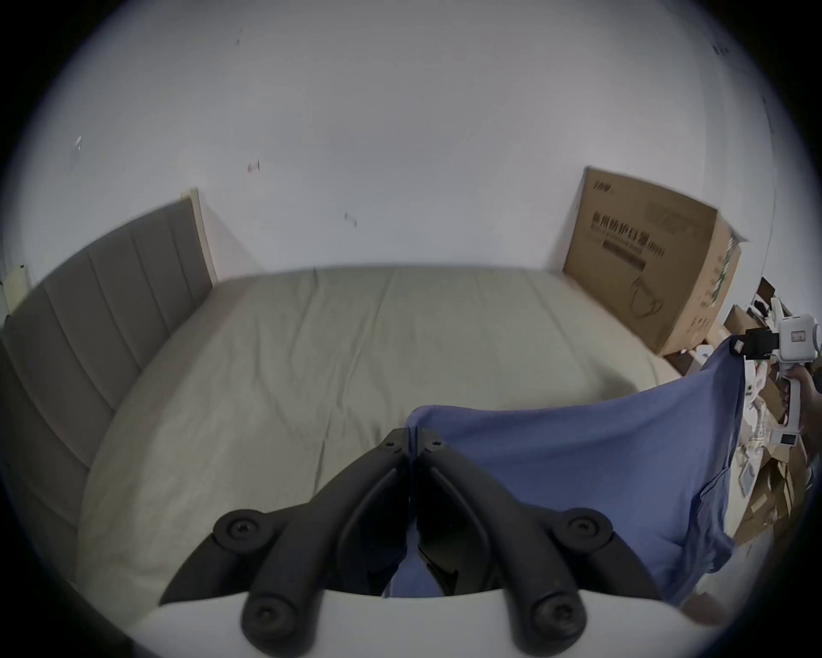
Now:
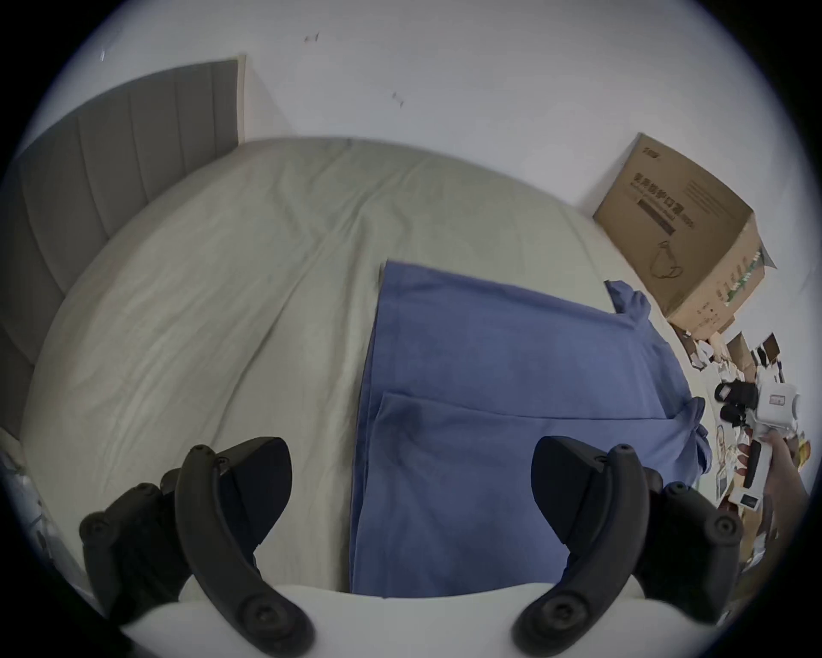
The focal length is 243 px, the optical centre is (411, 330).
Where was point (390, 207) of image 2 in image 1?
[369, 380]
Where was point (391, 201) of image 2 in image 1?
[368, 369]
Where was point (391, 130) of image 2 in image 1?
[352, 252]
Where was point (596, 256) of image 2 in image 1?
[575, 332]
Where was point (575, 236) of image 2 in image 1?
[550, 318]
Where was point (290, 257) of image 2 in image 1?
[298, 469]
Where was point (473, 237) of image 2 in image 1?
[452, 391]
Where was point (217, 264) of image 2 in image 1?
[237, 478]
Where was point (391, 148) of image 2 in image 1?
[356, 276]
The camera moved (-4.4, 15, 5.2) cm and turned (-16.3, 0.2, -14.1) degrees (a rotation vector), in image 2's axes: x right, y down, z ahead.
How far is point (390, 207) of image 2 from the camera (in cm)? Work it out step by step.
Same point in image 1: (369, 380)
Lens distortion: too large to triangulate
Estimated depth ≈ 36.7 cm
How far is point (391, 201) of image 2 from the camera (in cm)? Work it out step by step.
Same point in image 1: (368, 369)
Lens distortion: too large to triangulate
Estimated depth ≈ 38.3 cm
